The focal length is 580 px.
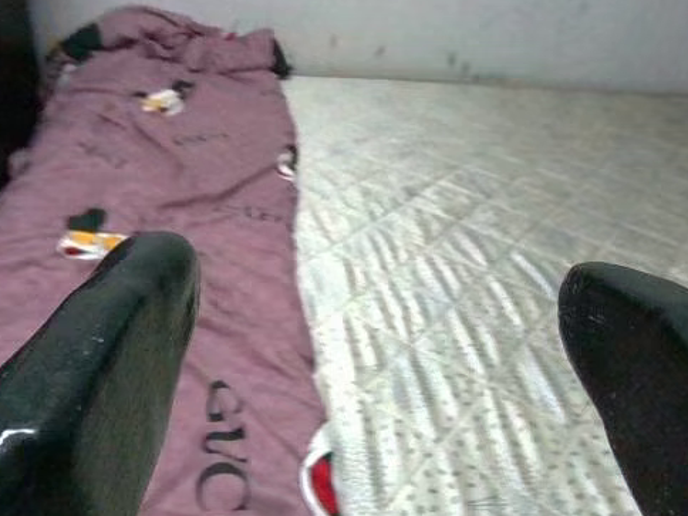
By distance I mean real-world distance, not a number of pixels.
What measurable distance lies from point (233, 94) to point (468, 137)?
46.8cm

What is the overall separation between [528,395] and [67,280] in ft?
1.700

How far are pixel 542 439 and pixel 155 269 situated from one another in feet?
1.773

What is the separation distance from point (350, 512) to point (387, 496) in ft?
0.115

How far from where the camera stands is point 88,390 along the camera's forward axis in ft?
0.202

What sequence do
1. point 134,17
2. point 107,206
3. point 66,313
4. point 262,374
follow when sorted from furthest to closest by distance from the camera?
point 134,17 > point 107,206 > point 262,374 > point 66,313

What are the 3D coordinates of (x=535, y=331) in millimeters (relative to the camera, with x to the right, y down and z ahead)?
(223, 86, 676)

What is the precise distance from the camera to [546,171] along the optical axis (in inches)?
41.06

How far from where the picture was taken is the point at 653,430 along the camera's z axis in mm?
76

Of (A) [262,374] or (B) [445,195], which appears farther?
(B) [445,195]

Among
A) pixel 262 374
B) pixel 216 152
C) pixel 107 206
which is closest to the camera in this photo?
pixel 262 374

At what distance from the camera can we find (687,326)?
0.233ft

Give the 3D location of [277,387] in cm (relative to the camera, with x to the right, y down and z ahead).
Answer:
(-6.1, 11.9, 53.8)

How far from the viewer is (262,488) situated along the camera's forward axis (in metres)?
0.453

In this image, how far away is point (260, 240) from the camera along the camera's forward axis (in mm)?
730

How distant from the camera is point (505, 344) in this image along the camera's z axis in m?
0.652

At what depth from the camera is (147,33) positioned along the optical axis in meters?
1.191

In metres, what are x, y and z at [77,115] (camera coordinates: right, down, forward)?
(-0.452, -0.242, 0.968)

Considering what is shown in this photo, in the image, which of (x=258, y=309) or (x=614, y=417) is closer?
(x=614, y=417)

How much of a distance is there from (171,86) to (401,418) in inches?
31.84

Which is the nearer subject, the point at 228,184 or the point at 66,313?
the point at 66,313

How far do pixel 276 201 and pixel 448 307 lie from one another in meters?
0.294

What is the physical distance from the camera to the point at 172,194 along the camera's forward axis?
79.4 centimetres
